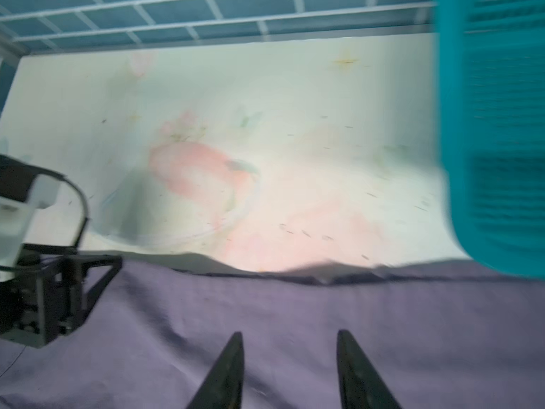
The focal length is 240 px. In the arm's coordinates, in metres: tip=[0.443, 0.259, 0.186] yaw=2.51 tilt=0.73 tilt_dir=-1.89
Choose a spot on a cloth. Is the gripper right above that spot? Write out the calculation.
Cloth: pixel (469, 337)
Where the gripper would land: (327, 290)
Gap right in the picture: about 0.133 m
Gap up in the picture: about -0.038 m
Picture right, in the arm's axes = (cos(yaw), sin(yaw)) = (cos(2.51), sin(2.51)) = (-0.807, 0.590)
Picture up, in the arm's axes = (-sin(yaw), cos(yaw)) = (-0.590, -0.807)
Move = gap right * picture right + gap up * picture up = 0.133 * (-0.807, 0.590) + (-0.038) * (-0.590, -0.807) = (-0.085, 0.109) m
Target = tip + move = (0.443, 0.259) + (-0.085, 0.109) = (0.358, 0.368) m
Distance to move = sqrt((-0.085)^2 + 0.109^2) = 0.138 m
Lined up (within 0.02 m)? 0.138 >= 0.02, so no
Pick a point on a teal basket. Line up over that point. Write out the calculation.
Teal basket: pixel (530, 42)
Where the gripper would land: (327, 290)
Gap right in the picture: about 0.227 m
Gap up in the picture: about 0.244 m
Picture right, in the arm's axes = (cos(yaw), sin(yaw)) = (cos(2.51), sin(2.51)) = (-0.807, 0.590)
Picture up, in the arm's axes = (-sin(yaw), cos(yaw)) = (-0.590, -0.807)
Move = gap right * picture right + gap up * picture up = 0.227 * (-0.807, 0.590) + 0.244 * (-0.590, -0.807) = (-0.327, -0.063) m
Target = tip + move = (0.443, 0.259) + (-0.327, -0.063) = (0.116, 0.196) m
Distance to move = sqrt((-0.327)^2 + (-0.063)^2) = 0.333 m
Lined up before moving (within 0.02 m)? 0.333 >= 0.02, so no
